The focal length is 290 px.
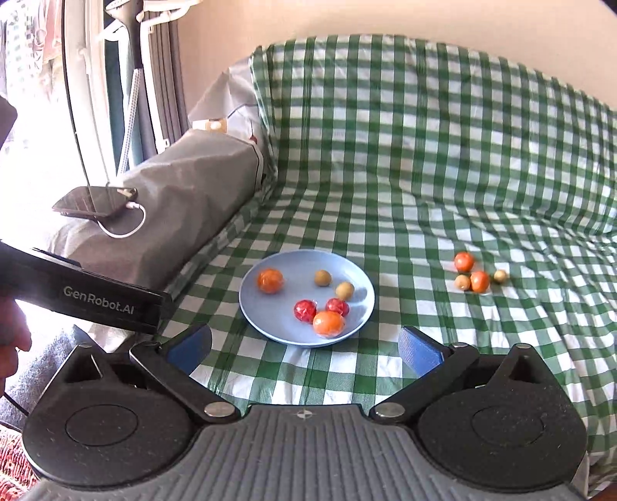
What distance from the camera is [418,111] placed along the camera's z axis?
615mm

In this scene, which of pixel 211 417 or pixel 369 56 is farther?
pixel 369 56

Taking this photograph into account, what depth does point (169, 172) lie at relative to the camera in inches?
17.91

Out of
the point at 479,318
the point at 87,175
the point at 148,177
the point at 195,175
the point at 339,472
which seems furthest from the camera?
the point at 87,175

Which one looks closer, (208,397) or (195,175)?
(208,397)

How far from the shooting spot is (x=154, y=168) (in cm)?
44.7

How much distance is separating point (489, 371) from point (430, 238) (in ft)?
1.731

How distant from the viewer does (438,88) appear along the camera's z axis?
57.9 centimetres

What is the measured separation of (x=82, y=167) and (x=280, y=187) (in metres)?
0.848

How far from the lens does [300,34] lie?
28.98 inches

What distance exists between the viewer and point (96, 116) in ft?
2.657

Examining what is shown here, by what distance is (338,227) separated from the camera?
1.959 ft

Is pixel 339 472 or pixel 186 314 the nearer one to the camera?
pixel 339 472

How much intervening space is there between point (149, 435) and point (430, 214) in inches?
26.55

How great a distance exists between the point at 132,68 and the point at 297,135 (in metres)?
0.566

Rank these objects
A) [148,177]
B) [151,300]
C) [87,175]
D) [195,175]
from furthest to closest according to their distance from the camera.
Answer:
[87,175], [195,175], [148,177], [151,300]

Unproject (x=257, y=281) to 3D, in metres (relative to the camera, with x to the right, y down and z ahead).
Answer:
(-0.076, 0.036, 0.444)

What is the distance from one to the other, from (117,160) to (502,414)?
1.157 metres

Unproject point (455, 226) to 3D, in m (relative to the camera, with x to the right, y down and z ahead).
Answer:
(0.338, -0.072, 0.590)

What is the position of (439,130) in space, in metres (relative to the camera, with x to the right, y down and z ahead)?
(0.334, -0.317, 0.618)

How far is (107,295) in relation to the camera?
12.2 centimetres

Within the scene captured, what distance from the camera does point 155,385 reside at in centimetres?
6.6

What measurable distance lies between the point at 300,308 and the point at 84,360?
33.1 cm
